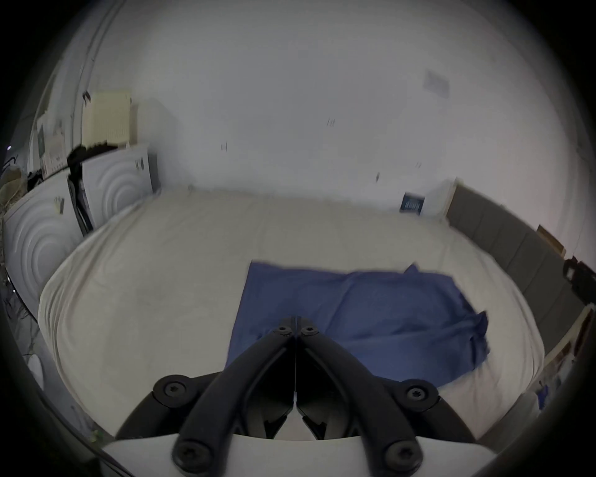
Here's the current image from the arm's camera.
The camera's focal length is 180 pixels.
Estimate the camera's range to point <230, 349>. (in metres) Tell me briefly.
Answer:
From where the picture was taken, point <230, 349> is about 0.253 metres away.
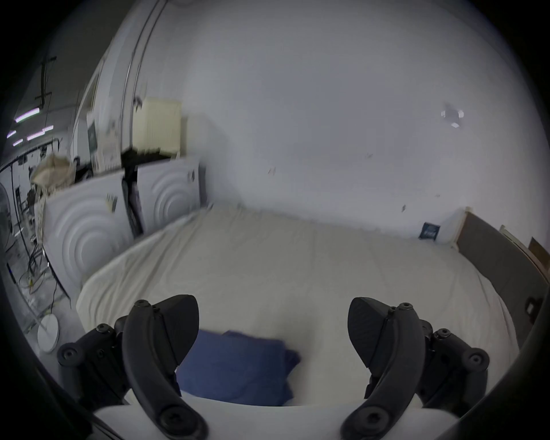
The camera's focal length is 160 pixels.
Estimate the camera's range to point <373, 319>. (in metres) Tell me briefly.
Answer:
From where the picture was taken, point <373, 319> is about 0.066 metres away.
